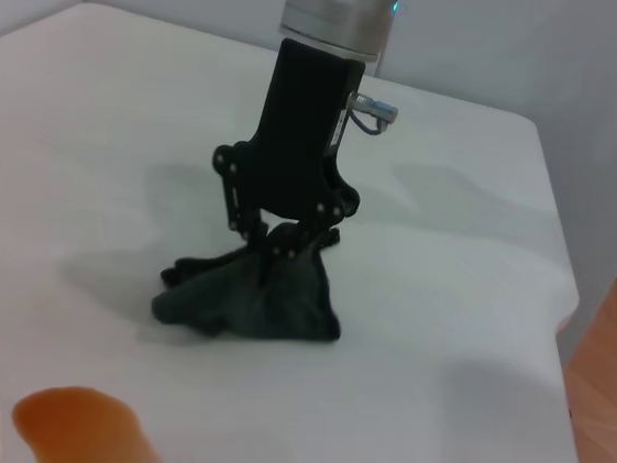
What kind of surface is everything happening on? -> It's a smooth white tabletop with a rounded corner.
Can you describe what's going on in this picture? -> A black robotic gripper reaches down from a silver arm to a crumpled dark green cloth on a white table. A cable plugs into the side of the gripper with a metal connector. Blurry orange shapes show at the lower corners, and a grey area lies beyond the table.
Pixel (471, 125) from the rag at pixel (250, 300), distance? Give it in millimeters. Roughly is fine. Digits only. -> 462
For this image, determine the depth of pixel (6, 378). Give it in millimeters. Roughly is fine. Digits only. -> 338
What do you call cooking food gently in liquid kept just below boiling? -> Simmering
what is distance of pixel (344, 158) to the camera
Give it in millimeters. Roughly is fine. Digits only. -> 636
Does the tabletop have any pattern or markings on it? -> No, it looks plain white, with only soft shadows across it.
i need the depth for the rag at pixel (250, 300)
Give it in millimeters. Roughly is fine. Digits only. -> 409
